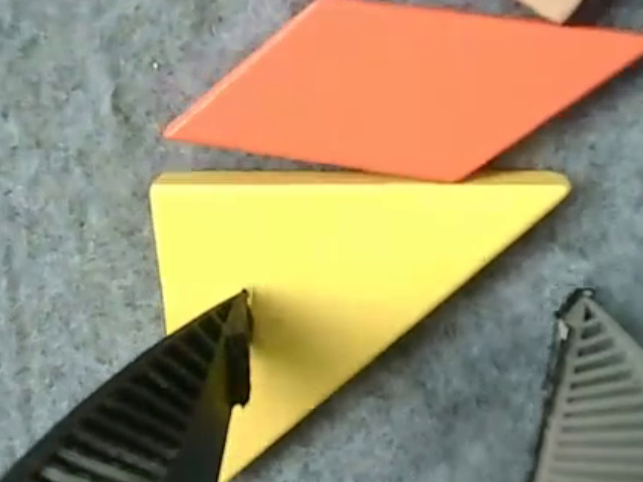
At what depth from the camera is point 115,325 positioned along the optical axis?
0.14m

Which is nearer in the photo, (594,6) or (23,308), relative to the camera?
(594,6)

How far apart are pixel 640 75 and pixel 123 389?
89 millimetres

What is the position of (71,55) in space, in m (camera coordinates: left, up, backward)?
(0.043, 0.032, -0.116)

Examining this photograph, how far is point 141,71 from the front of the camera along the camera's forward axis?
0.12 metres

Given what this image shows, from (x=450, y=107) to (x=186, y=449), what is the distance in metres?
0.06

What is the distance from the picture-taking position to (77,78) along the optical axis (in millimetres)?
118

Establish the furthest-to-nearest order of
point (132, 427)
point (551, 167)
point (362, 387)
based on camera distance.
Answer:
point (362, 387) > point (551, 167) > point (132, 427)

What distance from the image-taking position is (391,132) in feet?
0.35

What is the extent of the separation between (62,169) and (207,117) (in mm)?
33

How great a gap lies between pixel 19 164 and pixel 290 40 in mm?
58

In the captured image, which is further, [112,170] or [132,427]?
[112,170]

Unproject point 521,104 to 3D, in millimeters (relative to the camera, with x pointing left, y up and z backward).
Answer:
(-29, 20, -103)

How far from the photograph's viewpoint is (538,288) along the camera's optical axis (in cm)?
12.2

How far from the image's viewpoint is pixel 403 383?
0.435 feet

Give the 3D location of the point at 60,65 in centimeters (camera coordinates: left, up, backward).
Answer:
(4.5, 3.1, -11.7)

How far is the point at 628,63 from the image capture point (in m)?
0.11

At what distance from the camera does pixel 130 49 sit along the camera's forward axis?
11.5 cm

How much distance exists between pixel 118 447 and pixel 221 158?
52 mm

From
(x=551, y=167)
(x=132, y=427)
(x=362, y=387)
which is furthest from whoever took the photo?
(x=362, y=387)

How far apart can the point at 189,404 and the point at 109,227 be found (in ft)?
0.15

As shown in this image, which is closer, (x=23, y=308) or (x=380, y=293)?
(x=380, y=293)

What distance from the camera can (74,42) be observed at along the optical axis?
0.12m
